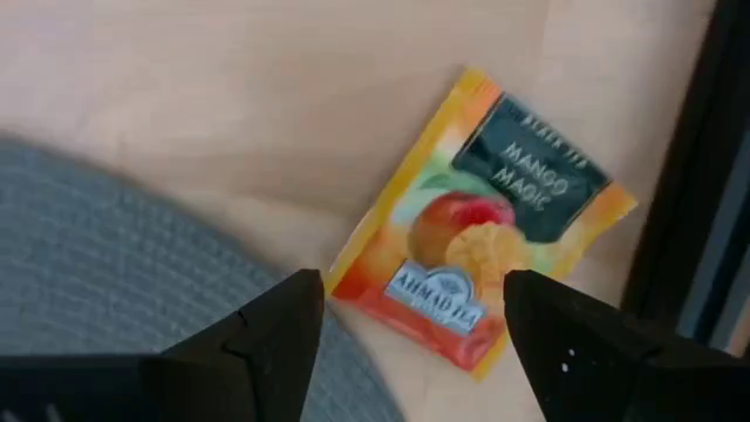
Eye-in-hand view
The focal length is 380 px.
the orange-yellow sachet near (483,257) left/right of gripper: Right
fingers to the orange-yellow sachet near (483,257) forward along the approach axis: 0.8 centimetres
